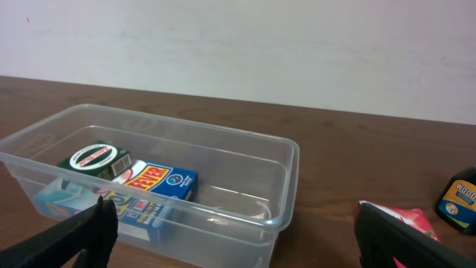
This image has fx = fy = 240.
Tell me the distance from the viewpoint to the tin at (94, 158). -> 31 centimetres.
What's the depth of the blue box at (161, 185) in this frame? -> 30 centimetres.
is the tin at (94, 158) on the gripper's right side -> No.
Should the jaws be shifted right to match up with the bottle at (460, 201)? -> Yes.
